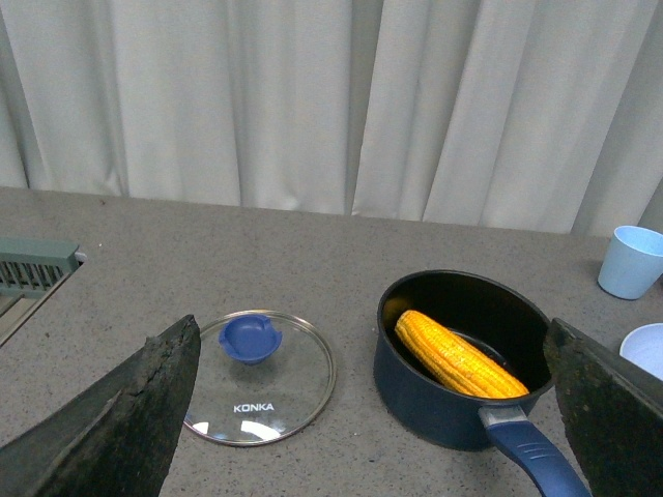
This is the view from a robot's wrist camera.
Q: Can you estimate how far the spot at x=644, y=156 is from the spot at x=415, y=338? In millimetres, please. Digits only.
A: 526
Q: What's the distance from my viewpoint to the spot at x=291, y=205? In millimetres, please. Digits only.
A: 730
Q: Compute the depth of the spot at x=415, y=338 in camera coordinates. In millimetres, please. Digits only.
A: 414
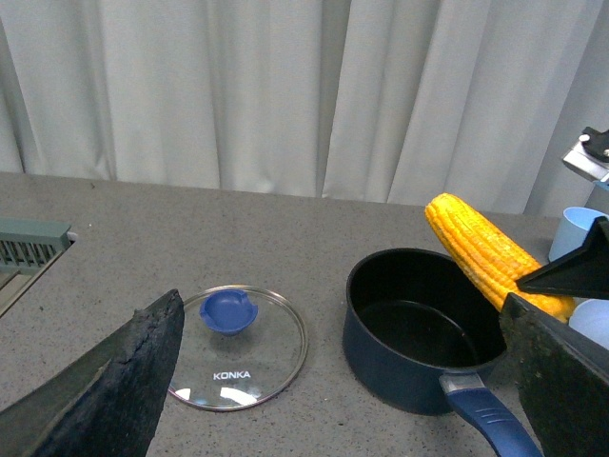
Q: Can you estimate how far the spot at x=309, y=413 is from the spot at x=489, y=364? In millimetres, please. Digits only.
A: 170
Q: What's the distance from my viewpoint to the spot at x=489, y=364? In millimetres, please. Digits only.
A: 320
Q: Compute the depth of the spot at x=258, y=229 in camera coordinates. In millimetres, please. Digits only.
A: 622
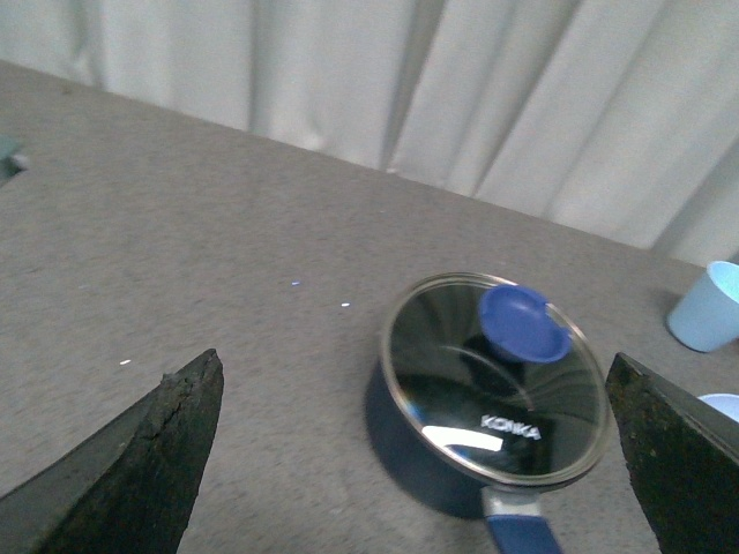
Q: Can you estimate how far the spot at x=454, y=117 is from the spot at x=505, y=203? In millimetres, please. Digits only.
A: 148
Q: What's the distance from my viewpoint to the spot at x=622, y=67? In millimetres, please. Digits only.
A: 489
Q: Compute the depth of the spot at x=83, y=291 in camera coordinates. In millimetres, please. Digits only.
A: 390
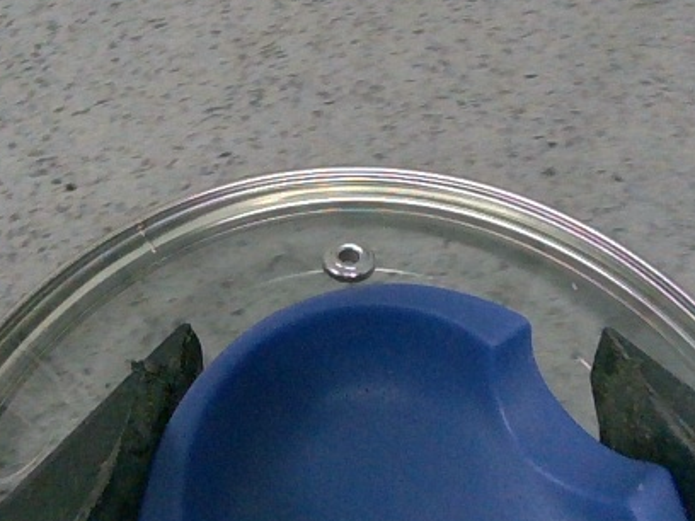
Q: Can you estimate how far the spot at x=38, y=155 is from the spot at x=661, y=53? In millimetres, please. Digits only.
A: 181
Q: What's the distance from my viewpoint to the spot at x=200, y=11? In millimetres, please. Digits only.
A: 200
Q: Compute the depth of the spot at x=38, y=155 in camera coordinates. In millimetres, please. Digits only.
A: 171
